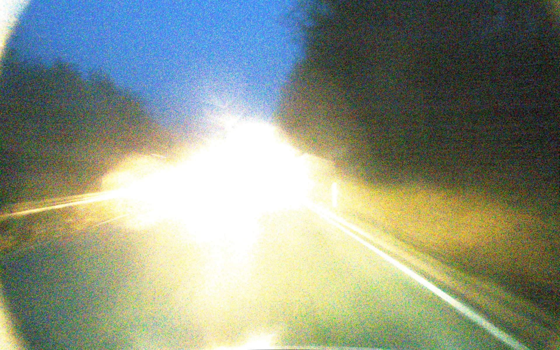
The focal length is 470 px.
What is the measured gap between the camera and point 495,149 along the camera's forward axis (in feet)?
49.1

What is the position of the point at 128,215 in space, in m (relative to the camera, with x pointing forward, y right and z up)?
(16.11, -5.33, -1.43)

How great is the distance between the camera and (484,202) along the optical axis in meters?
11.4

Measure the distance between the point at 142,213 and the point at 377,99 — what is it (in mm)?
13668

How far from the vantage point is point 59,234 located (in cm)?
1118

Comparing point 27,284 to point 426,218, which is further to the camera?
point 426,218

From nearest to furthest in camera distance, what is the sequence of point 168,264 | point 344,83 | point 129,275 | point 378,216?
point 129,275 < point 168,264 < point 378,216 < point 344,83

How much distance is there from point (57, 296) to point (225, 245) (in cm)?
436

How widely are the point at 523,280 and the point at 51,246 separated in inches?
337

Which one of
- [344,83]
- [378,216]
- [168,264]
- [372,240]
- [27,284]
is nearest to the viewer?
[27,284]

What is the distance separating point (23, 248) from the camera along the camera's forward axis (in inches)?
366

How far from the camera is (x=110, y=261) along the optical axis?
7.99 metres

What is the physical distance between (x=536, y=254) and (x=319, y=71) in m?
32.6

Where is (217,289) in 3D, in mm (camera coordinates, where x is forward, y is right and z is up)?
(6388, -916, -1519)

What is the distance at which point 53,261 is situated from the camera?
26.5 ft

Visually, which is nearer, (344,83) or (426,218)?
(426,218)

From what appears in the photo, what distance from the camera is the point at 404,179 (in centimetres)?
1948

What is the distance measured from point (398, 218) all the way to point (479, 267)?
23.4 ft

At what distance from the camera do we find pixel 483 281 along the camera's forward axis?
6.12 metres

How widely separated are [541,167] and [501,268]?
4.71m

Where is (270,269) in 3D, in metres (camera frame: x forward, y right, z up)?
(7.40, -0.22, -1.46)

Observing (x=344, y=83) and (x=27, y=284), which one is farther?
(x=344, y=83)

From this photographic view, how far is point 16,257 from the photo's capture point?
8342 mm
